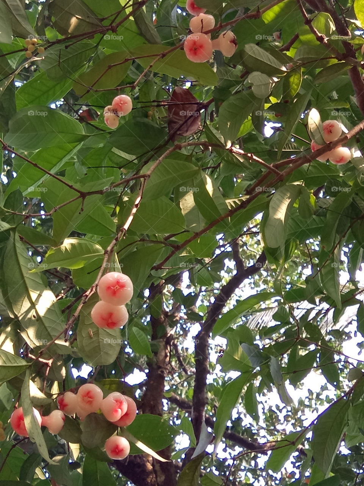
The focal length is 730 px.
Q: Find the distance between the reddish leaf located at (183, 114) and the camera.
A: 1045 mm.
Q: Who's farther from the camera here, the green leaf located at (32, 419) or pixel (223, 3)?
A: Pixel (223, 3).
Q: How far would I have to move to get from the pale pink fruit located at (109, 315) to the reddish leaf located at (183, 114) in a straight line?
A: 383 mm.
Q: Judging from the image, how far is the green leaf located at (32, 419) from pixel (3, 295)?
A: 209 mm.
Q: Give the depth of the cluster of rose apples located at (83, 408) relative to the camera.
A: 847 mm.
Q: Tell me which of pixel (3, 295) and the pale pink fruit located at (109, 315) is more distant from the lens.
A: Pixel (3, 295).
